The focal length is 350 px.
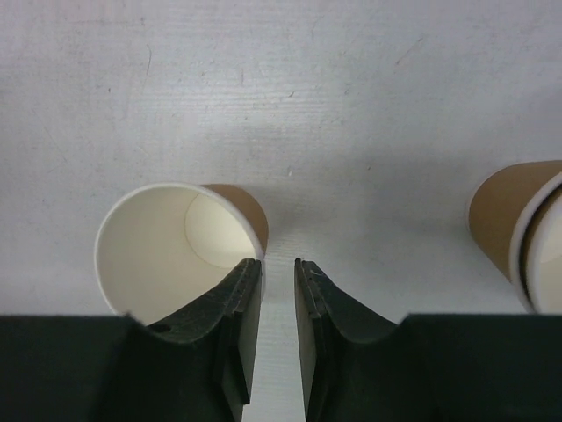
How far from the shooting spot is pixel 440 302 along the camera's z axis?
245 millimetres

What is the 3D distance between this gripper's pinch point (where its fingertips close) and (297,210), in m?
0.10

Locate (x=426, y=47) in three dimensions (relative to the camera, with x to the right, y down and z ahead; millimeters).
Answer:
(93, -102, 216)

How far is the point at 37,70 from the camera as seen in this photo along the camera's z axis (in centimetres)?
25.4

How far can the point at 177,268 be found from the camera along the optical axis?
218 millimetres

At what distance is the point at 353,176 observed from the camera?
23.7 cm

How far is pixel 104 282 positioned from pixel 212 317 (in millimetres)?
107

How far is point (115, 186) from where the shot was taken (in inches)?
10.36

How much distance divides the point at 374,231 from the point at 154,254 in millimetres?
146

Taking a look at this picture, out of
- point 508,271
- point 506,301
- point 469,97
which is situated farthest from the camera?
point 506,301

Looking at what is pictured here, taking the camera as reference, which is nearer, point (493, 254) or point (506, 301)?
point (493, 254)

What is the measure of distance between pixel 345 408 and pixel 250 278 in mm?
65

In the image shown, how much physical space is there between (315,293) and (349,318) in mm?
22

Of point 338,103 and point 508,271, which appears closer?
point 508,271

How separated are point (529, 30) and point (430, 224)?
13.1cm

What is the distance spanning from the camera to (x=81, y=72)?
250 mm

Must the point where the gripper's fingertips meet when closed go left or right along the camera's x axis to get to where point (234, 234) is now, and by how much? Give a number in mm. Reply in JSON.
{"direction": "left", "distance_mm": 27}

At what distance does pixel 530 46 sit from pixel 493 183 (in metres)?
0.09

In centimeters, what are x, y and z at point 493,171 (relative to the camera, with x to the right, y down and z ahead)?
(14.0, -2.5, 22.4)

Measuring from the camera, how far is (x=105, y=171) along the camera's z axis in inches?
10.31

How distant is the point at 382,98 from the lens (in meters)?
0.23

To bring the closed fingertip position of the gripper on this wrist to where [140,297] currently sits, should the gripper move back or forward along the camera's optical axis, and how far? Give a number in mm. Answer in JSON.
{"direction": "forward", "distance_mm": 31}

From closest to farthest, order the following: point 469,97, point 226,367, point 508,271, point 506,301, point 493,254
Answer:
point 226,367 < point 508,271 < point 493,254 < point 469,97 < point 506,301

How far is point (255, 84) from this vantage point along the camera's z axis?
23.5 cm

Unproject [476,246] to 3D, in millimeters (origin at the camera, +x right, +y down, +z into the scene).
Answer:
(135, 25, 234)

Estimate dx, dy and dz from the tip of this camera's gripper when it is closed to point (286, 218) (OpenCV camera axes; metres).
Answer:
(0.008, -0.013, 0.100)

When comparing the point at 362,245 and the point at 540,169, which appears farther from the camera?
the point at 362,245
